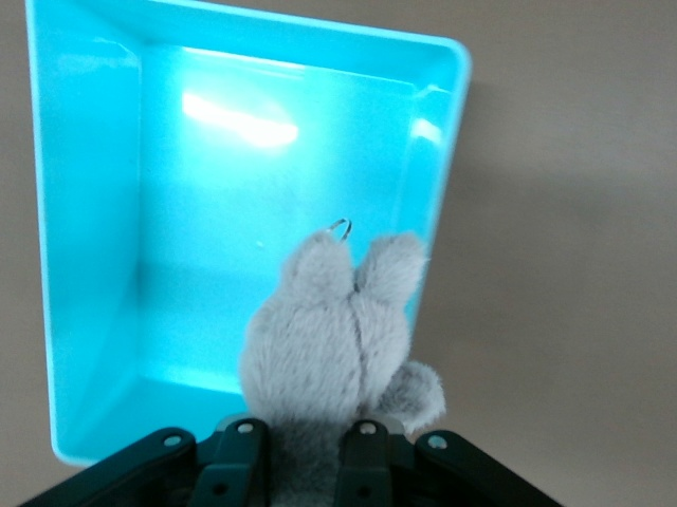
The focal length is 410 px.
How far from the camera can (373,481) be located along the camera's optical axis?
0.090 meters

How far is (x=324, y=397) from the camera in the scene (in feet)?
0.382

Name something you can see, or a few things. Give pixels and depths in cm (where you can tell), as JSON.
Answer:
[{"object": "toy", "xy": [333, 338], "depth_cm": 12.0}, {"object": "small metal ring", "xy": [341, 227]}]

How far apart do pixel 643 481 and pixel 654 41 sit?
1.341 feet

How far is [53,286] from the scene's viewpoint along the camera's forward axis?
0.272 metres

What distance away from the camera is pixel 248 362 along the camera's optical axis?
12.2cm

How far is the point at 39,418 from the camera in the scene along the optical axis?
16.34 inches

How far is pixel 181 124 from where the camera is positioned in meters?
0.328

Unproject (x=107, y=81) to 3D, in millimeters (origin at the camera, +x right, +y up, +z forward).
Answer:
(-164, 124, 285)

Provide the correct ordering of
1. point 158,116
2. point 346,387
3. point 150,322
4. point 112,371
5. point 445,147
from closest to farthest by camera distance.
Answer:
1. point 346,387
2. point 445,147
3. point 158,116
4. point 112,371
5. point 150,322

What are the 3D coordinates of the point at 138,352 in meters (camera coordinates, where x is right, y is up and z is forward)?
(-0.193, -0.089, 0.386)

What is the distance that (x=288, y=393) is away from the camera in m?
0.118

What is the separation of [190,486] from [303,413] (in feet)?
0.112

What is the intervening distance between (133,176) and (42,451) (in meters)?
0.319

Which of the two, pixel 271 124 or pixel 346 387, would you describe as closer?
pixel 346 387

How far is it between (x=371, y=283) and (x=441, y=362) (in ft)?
0.917

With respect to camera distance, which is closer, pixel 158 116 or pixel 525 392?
pixel 158 116

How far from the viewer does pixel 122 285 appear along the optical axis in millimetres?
347
